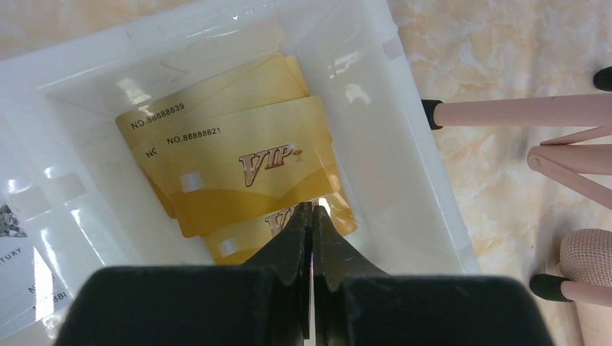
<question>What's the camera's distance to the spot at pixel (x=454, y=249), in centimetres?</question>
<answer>13.3 centimetres</answer>
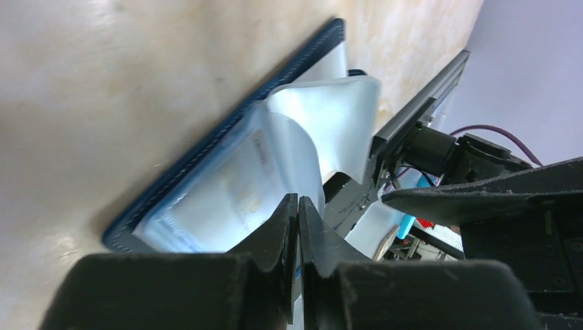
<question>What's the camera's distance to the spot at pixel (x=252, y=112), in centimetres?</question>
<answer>13.6 centimetres</answer>
